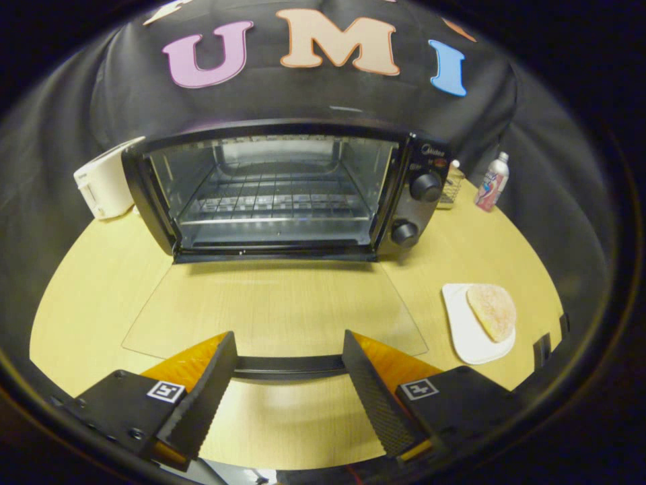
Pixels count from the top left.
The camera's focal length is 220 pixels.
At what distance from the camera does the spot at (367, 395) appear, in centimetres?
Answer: 8.2 centimeters
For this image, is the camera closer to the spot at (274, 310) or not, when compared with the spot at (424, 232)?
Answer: Yes
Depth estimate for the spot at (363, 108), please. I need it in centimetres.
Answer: 55.9 centimeters
